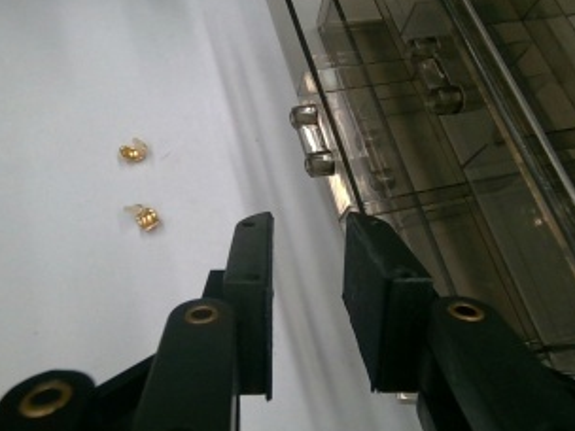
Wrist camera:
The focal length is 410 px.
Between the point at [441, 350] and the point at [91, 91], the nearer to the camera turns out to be the point at [441, 350].
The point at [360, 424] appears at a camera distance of 192 mm.
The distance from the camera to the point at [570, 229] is 128 mm.
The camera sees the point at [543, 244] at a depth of 137 mm.
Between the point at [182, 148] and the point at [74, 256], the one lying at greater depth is the point at [182, 148].
